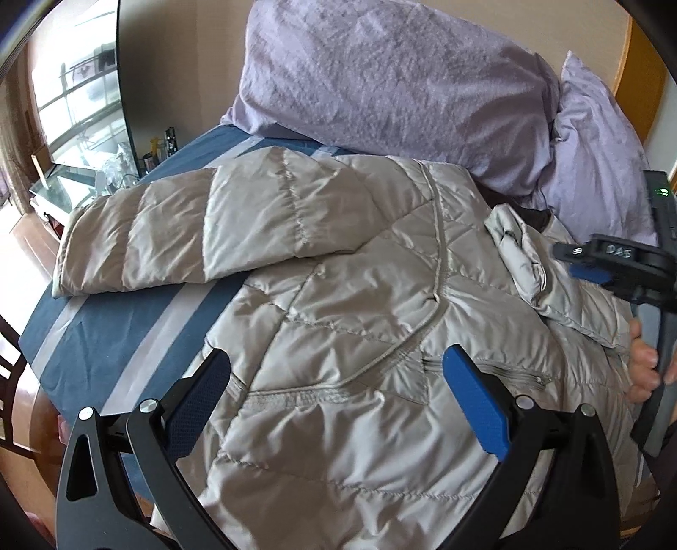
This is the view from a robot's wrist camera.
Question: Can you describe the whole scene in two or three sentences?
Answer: A beige padded jacket is laid out on striped blue and white bedding, with light purple pillows behind it. Two gripper fingers with blue pads are in the foreground, and a hand and another black device are at the right edge. On the left there is a bright window and a small cluttered surface.

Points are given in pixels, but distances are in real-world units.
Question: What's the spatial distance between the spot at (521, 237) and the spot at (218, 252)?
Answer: ~324 mm

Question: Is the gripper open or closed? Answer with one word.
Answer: Open

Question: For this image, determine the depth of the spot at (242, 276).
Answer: 217 mm, roughly.

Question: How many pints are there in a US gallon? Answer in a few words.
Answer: Eight pints

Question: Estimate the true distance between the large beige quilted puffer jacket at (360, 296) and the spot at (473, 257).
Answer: About 148 mm.

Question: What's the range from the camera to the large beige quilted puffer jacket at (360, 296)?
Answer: 204 mm, roughly.

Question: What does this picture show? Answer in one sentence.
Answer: A beige quilted jacket lies spread out on a blue and white striped surface, with two black gripper fingers in front of it.

